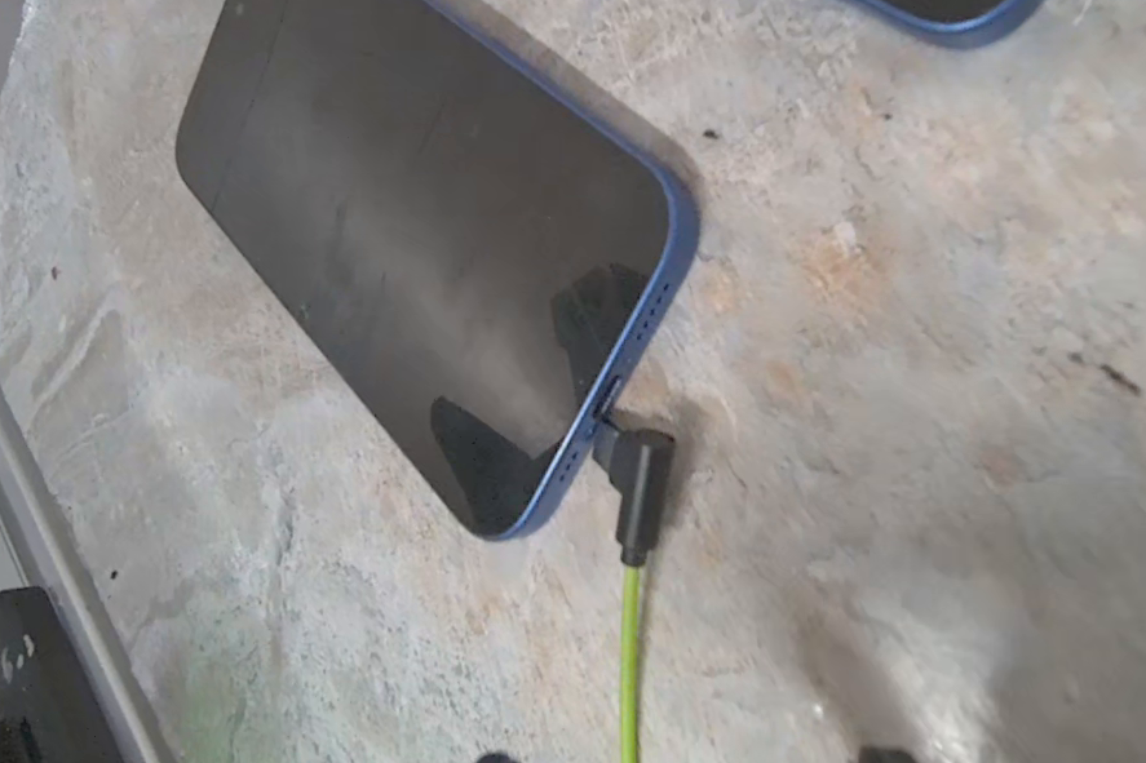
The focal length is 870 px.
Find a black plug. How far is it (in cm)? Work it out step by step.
Position in the image: (635, 453)
Endpoints: (618, 541), (636, 429)
Apparent size = √((636 − 618)² + (541 − 429)²) = 113 px
True size ≈ 1.7 cm
Depth = focal length × true size ÷ apparent size = 870 × 1.7 ÷ 113 = 13.1 cm
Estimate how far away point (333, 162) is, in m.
0.190
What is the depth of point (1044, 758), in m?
0.110
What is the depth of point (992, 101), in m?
0.122
